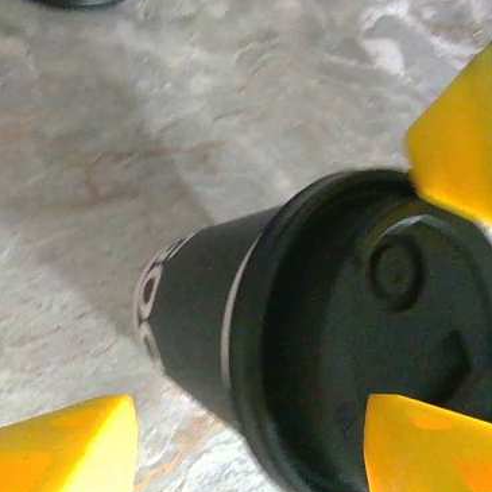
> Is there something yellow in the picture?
Yes, there is.
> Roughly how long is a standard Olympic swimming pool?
An Olympic swimming pool is 50 metres long.
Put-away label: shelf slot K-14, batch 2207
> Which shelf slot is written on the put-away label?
K-14
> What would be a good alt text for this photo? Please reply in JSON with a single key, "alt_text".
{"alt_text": "Black lidded cup on a grey marbled surface, framed by bright yellow gripper fingers"}
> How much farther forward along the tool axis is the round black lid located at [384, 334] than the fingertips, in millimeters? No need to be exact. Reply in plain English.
26 millimetres or so.
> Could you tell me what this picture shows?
A dark takeaway-style cup with a black lid is on a grey, stone-patterned surface, with yellow gripper fingers at the edges of the view.
